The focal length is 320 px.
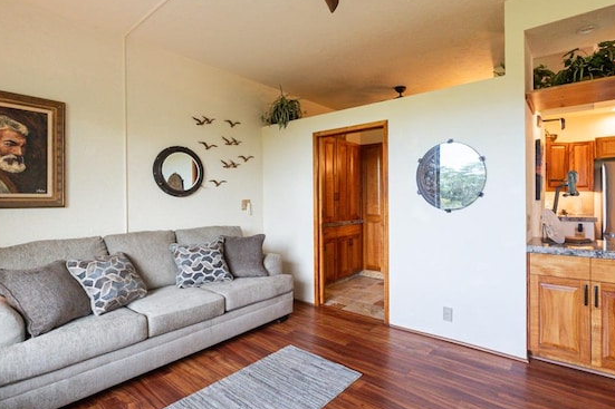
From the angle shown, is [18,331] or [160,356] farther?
[160,356]

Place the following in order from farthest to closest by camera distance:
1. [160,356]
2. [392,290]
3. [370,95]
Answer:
[370,95]
[392,290]
[160,356]

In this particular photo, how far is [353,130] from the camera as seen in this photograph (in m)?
3.40

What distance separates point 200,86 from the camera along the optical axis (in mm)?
3673

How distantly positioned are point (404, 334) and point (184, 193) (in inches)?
105

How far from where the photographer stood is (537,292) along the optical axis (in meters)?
2.29

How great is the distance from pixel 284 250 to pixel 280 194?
72 cm

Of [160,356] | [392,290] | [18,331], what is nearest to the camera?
[18,331]

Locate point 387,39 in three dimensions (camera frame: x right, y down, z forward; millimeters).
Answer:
(770, -1562, 3043)

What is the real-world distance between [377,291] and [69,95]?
12.8 ft

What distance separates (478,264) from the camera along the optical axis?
2552mm

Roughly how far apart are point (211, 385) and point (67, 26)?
307 centimetres

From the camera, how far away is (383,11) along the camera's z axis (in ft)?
8.51

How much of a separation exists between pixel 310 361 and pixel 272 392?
1.51 ft

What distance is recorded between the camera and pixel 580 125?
469 cm

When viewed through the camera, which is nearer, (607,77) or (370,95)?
(607,77)

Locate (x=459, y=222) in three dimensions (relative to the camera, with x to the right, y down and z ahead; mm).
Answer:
(1305, 155, 2659)

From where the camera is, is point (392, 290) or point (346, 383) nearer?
point (346, 383)

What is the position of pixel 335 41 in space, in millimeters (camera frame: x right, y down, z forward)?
(277, -1559, 3109)

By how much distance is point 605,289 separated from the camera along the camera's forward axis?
6.69 ft

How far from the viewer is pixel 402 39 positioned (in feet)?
9.97

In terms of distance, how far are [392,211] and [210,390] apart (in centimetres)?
211

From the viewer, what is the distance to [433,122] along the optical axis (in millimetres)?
2807
